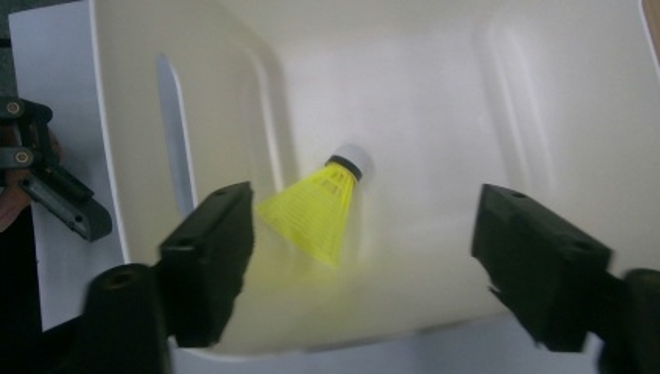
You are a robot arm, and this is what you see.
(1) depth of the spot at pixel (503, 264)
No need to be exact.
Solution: 9 cm
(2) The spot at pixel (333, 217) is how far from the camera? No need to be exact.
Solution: 22 cm
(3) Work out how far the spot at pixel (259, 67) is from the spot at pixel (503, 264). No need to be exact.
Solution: 23 cm
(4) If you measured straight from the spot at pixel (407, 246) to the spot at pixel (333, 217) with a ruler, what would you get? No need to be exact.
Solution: 7 cm
